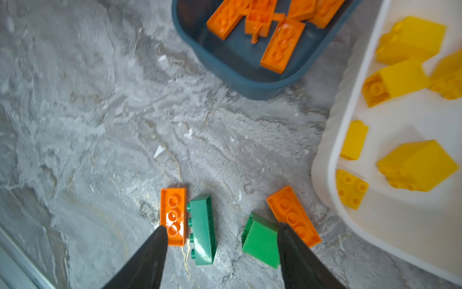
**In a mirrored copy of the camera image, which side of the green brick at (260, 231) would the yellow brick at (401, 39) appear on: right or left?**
Left.

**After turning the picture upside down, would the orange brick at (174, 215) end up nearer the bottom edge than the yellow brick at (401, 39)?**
No.

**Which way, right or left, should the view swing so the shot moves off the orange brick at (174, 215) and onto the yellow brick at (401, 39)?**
Right.

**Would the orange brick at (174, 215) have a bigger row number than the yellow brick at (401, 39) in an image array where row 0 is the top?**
Yes.

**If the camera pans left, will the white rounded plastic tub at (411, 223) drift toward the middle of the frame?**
No.

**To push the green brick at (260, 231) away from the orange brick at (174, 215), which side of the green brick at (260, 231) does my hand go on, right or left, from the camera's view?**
Left.

